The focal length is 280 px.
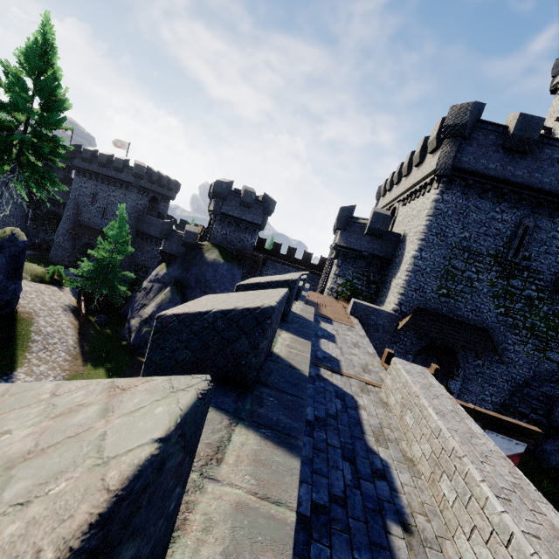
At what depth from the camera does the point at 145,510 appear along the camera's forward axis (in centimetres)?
81

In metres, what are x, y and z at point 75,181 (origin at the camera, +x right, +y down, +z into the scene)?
(-29.87, -14.39, 40.94)

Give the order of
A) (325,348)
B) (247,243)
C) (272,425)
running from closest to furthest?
(272,425) → (325,348) → (247,243)

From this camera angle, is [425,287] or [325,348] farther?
[425,287]

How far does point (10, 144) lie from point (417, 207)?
25511 millimetres

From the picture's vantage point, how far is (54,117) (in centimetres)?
1661

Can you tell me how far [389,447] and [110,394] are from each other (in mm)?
6172

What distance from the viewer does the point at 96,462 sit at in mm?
714

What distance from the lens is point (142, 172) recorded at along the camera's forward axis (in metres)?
39.1

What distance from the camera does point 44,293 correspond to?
1009 inches

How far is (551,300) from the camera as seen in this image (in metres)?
16.6

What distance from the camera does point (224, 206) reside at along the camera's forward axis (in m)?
30.0

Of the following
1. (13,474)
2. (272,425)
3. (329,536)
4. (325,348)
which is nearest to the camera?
(13,474)

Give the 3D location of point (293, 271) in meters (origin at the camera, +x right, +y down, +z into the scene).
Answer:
(1.63, -1.00, 33.59)

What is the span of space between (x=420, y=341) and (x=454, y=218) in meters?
7.83

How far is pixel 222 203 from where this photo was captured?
29.8 m

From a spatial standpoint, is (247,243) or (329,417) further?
(247,243)

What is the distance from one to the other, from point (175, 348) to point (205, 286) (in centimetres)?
2554

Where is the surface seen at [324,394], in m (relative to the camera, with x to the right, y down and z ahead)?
(1.12, 2.87, 6.98)

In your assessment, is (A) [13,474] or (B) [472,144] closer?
(A) [13,474]

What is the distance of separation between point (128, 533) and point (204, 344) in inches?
90.7

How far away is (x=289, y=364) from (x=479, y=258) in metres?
17.9

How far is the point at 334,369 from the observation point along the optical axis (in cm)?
860
